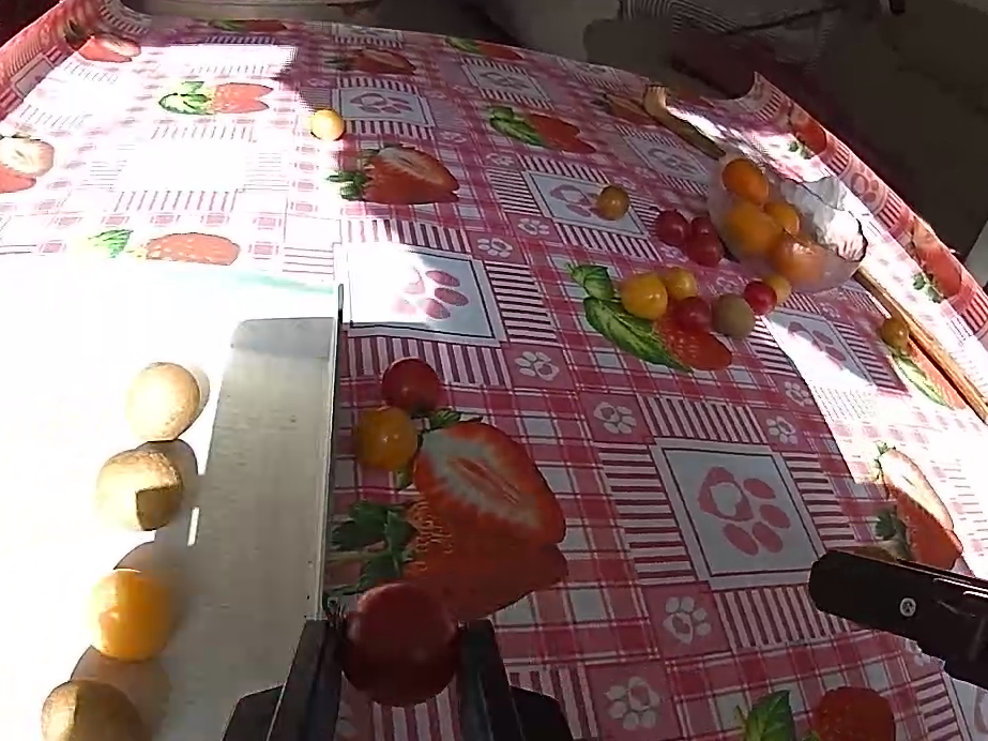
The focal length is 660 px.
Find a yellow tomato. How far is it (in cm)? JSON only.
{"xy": [644, 297], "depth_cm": 30.8}
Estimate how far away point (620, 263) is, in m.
0.353
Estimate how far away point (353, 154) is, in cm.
38.6
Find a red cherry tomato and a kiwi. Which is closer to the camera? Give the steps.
Red cherry tomato: pixel (400, 659), depth ~ 11.3 cm
Kiwi: pixel (138, 485), depth ~ 18.0 cm
Comparison: 11.3 < 18.0
Answer: red cherry tomato
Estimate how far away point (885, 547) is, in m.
0.250
